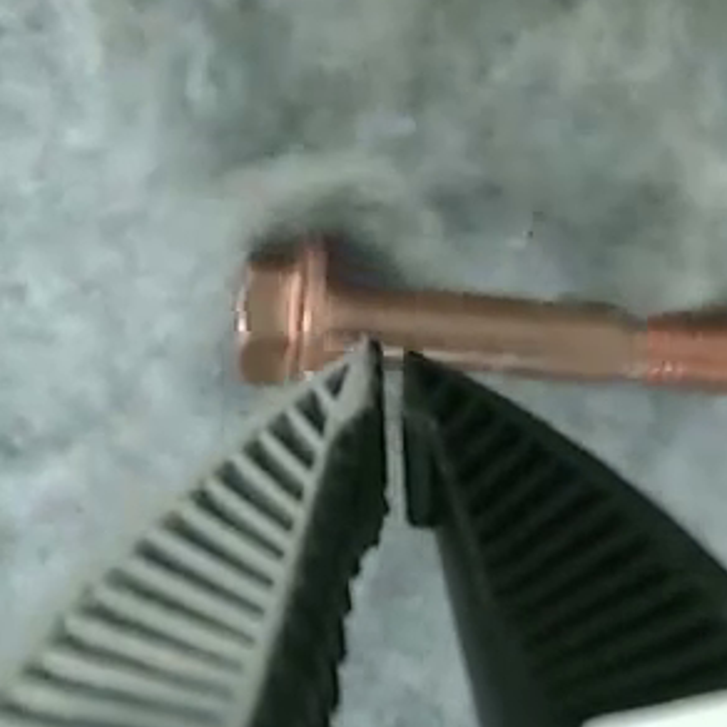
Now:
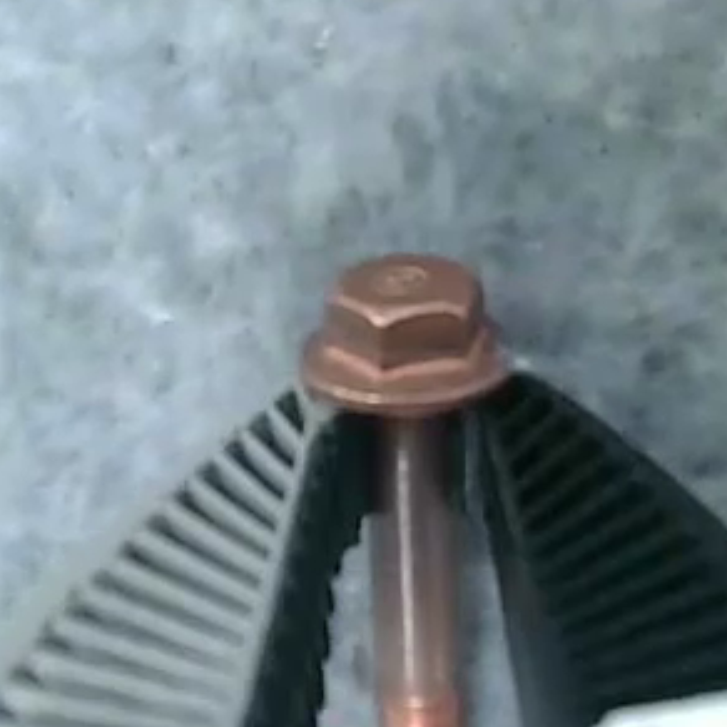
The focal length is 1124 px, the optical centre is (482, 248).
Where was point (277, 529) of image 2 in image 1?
on the gripper
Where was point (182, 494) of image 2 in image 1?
on the gripper
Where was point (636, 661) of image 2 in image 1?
on the gripper
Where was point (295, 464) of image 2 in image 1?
on the gripper
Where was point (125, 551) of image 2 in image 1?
on the gripper
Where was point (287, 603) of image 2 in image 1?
on the gripper
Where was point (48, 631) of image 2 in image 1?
on the gripper
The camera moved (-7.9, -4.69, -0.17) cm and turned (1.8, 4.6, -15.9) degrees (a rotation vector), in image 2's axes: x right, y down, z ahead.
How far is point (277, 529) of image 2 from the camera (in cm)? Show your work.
Same point in image 1: it moves with the camera, so can't triangulate
Depth by eye ≈ 9.6 cm
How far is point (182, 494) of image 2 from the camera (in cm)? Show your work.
Same point in image 1: it moves with the camera, so can't triangulate
Depth by eye ≈ 10.0 cm
